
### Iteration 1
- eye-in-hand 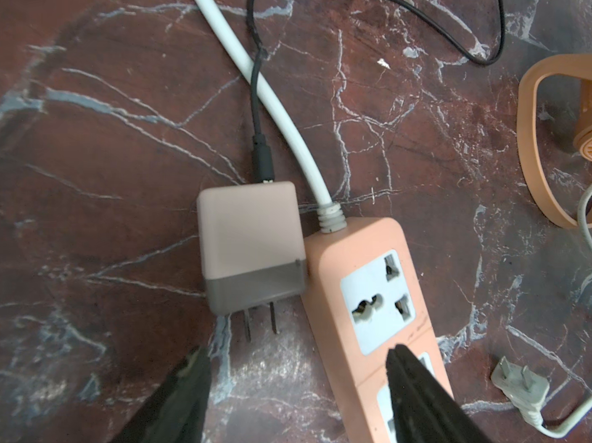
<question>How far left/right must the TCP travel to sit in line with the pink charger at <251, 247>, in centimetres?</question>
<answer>Left 1.8 cm</answer>

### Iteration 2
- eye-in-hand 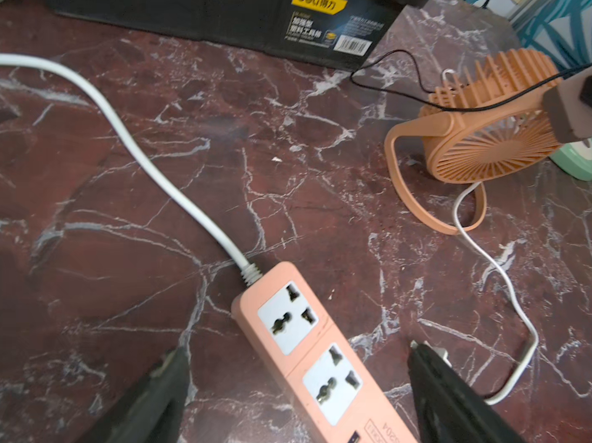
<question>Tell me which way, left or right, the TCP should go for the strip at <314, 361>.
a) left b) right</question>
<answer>b)</answer>
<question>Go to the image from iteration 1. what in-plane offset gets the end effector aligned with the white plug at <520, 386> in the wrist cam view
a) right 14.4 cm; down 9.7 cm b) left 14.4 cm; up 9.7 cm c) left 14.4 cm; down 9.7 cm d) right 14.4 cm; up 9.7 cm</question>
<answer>a)</answer>
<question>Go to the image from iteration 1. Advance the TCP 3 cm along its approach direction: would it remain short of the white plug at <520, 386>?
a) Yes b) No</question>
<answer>a)</answer>
